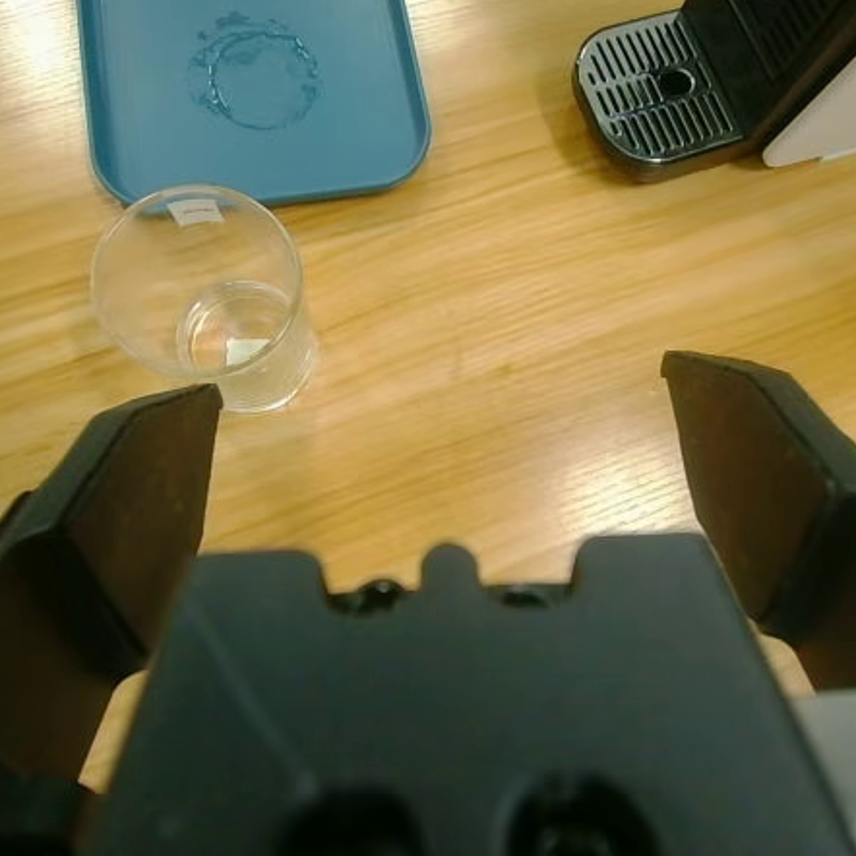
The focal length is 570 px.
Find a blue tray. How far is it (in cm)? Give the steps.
Position in the image: (250, 55)
Endpoints: (84, 64), (415, 64)
Size in the image = 415 − 84 = 331 px
Physical size ≈ 17.1 cm
Depth = focal length × physical size / size in the image = 570 × 17.1 / 331 = 29.4 cm
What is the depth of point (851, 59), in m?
0.247
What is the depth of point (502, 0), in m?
0.332
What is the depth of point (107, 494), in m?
0.081
